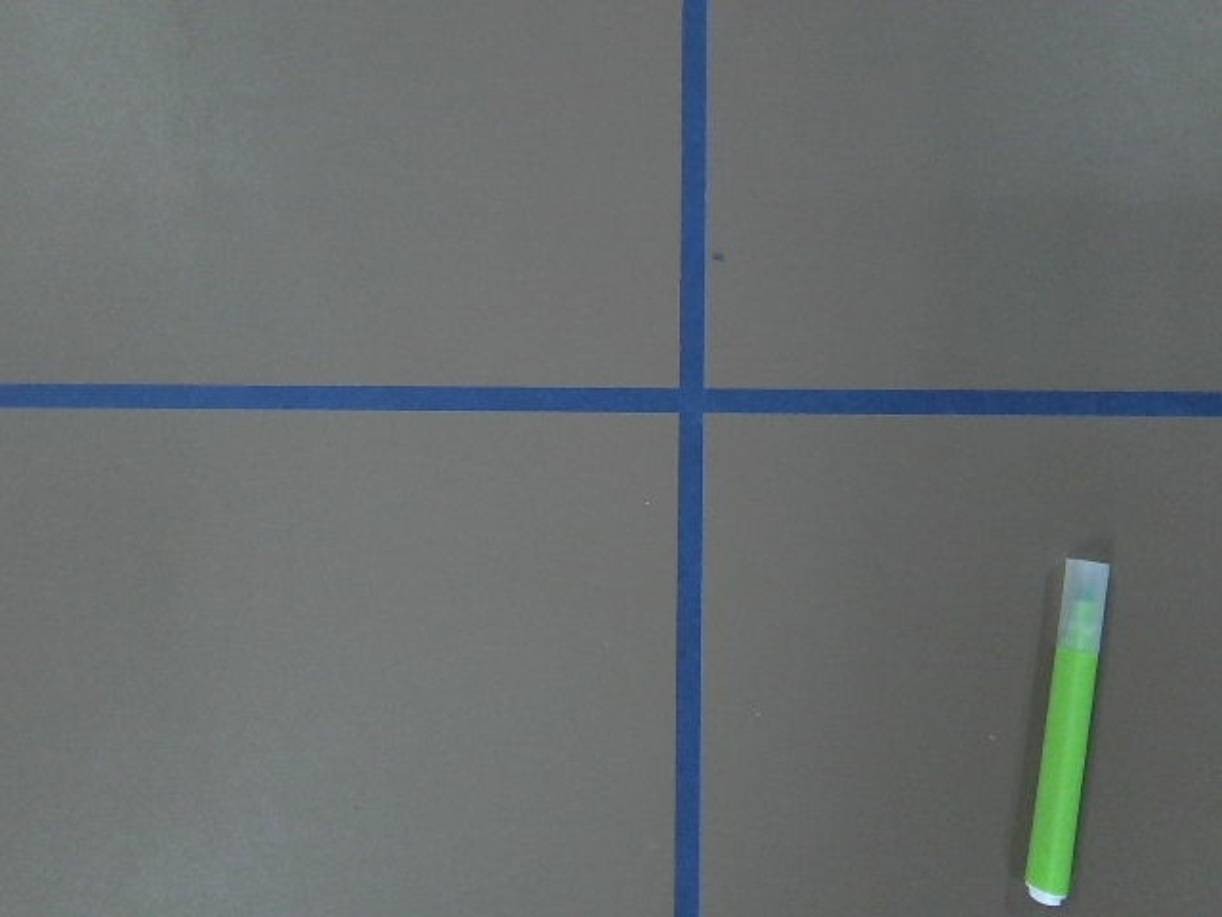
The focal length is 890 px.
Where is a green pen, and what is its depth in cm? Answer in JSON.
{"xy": [1062, 738], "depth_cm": 35.5}
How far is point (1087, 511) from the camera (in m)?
0.359
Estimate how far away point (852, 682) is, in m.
0.361
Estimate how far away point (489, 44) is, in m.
0.370
